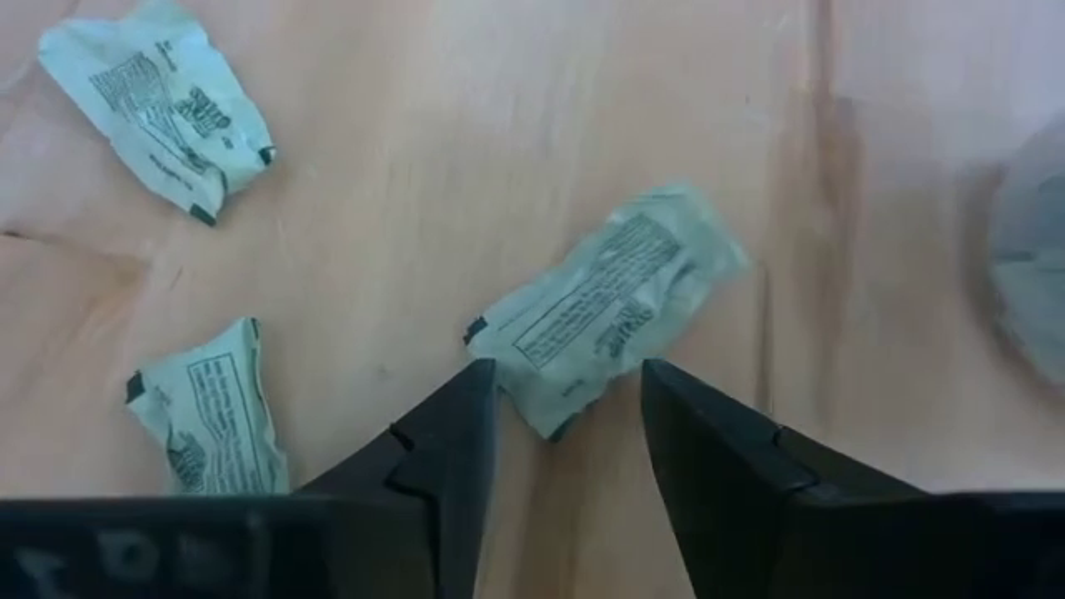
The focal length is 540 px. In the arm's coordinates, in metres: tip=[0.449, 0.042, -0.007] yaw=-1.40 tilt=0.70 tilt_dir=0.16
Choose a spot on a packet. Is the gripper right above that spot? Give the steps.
Packet: pixel (608, 308)
Going straight down, the gripper lands at: (581, 389)
Error right in the picture ≈ 0.006 m
Error up in the picture ≈ 0.015 m
Picture right, in the arm's axes = (cos(yaw), sin(yaw)) = (cos(-1.40), sin(-1.40)) = (0.170, -0.985)
Picture up, in the arm's axes = (-sin(yaw), cos(yaw)) = (0.985, 0.170)
Move = error right × picture right + error up × picture up = 0.006 × (0.170, -0.985) + 0.015 × (0.985, 0.170) = (0.016, -0.003) m
New position = tip + move = (0.449, 0.042) + (0.016, -0.003) = (0.465, 0.039) m
Distance to move = √(0.016² + (-0.003)²) = 0.016 m
Lined up (within 0.02 m)? 0.016 < 0.02, so yes
